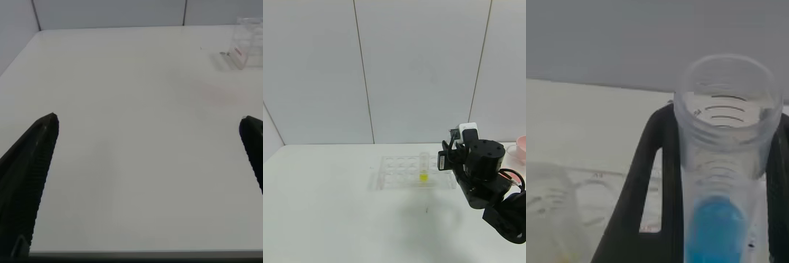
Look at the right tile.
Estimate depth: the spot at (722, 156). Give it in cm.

10.7 cm

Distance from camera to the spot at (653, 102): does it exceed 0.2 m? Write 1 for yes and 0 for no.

1

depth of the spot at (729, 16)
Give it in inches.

13.0 in

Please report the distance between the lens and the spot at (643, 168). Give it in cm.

10.0 cm

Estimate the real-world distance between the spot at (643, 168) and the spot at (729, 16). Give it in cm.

26.6 cm

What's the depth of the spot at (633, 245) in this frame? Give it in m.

0.078 m

